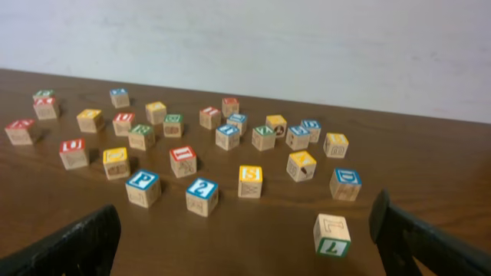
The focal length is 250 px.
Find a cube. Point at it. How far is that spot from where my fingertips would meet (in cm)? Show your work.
Where the fingertips would meet: at (242, 228), depth ≈ 9.5 cm
Cube: at (331, 233), depth ≈ 25.6 cm
Ahead = object depth - fingertip depth = 25.6 - 9.5 = 16.1 cm
Right of the fingertips ≈ 9.2 cm
Down from the fingertips ≈ 6.5 cm
Straight-line distance = √(ahead² + right² + down²) = √(16.1² + 9.2² + 6.5²) = 19.6 cm
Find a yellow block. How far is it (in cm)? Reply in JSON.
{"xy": [115, 154], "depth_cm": 34.1}
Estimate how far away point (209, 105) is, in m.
0.56
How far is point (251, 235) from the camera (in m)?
0.28
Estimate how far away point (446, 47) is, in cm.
51.3
